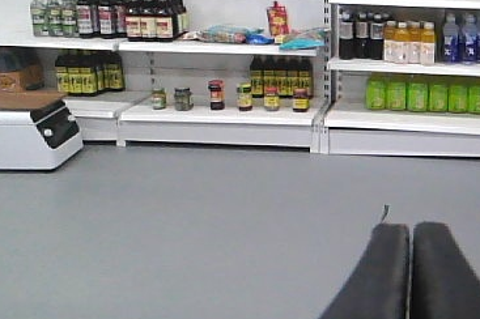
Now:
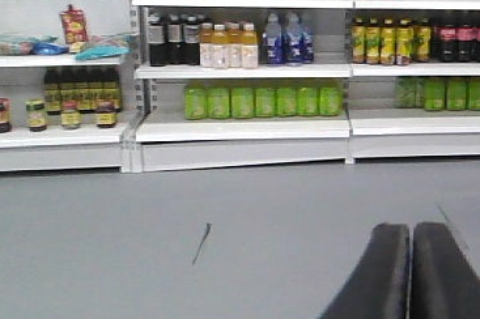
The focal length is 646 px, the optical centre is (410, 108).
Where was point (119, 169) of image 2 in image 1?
[309, 149]
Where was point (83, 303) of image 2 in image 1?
[282, 264]
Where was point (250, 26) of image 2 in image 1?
[429, 25]
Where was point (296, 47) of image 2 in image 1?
[470, 47]
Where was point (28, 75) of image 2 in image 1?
[239, 61]
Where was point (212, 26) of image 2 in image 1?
[396, 24]
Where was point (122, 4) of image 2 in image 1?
[318, 2]
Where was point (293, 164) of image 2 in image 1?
[461, 158]
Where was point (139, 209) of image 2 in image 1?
[325, 188]
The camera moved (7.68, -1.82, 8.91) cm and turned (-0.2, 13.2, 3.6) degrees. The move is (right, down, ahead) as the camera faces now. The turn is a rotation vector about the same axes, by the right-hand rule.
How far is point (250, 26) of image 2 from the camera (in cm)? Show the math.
In image 1: (429, 25)
Lens distortion: small
Without the rotation = (429, 25) rotated by (0.2, -13.2, -3.6) degrees = (273, 25)
Parallax in x = 273 - 250 = 23 px
Pixels from centre = 273 - 410 = -137 px
Depth = (focal length · move right - pixels from centre · move ahead) / parallax = (646 · 7.68 - (-137) · 8.91) / 23 = (4961.28 - (-1220.67)) / 23 = 6181.95 / 23 = 268.8 cm
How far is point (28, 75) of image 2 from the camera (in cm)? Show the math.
In image 1: (239, 61)
Lens distortion: too large to triangulate
Estimated depth ≈ 283.9 cm
